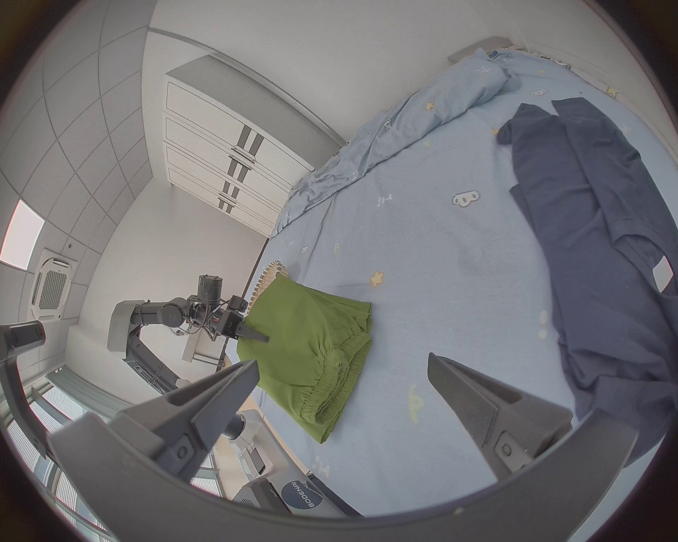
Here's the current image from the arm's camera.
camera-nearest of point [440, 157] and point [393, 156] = Point [440, 157].
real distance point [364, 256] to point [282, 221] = 98.2 cm.
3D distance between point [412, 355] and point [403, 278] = 13.5 cm.
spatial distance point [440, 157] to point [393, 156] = 22.0 cm.
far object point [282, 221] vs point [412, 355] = Point [282, 221].
